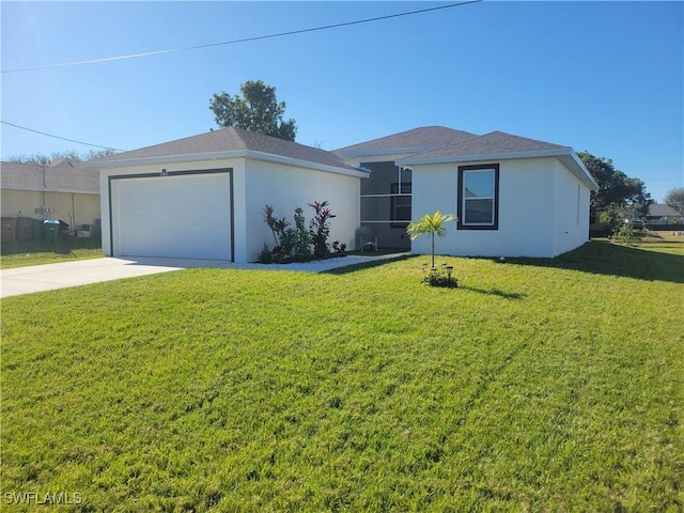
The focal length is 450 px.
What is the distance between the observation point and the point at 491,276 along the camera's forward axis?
8.80 m

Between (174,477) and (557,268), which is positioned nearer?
(174,477)

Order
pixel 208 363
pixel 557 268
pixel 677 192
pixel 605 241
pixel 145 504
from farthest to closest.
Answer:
1. pixel 677 192
2. pixel 605 241
3. pixel 557 268
4. pixel 208 363
5. pixel 145 504

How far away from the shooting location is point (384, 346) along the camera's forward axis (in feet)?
15.9

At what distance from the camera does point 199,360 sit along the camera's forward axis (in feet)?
15.0

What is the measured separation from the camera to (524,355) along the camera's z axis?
468 cm

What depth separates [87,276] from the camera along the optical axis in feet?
31.2

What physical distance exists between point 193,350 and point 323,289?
2.97 m

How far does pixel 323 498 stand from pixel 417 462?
705mm

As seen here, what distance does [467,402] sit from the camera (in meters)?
3.77

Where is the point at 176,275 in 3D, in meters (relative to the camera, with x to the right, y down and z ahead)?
(-3.29, 0.37, 8.99)

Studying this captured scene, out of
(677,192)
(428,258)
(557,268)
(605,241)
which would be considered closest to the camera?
(557,268)

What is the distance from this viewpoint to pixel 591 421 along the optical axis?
3.49m

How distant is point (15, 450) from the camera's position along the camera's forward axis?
128 inches

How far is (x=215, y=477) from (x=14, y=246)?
1923 centimetres

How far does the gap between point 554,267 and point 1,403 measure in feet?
32.5

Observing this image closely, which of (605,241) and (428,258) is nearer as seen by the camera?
(428,258)

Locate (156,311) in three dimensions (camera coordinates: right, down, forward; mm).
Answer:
(-2491, 739, 6070)

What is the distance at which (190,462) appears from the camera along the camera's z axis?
311 centimetres

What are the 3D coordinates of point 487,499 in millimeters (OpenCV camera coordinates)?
(874, 1457, 2707)

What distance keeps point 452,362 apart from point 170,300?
4.17m

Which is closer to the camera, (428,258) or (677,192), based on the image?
(428,258)

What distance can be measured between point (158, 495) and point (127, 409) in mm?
1169
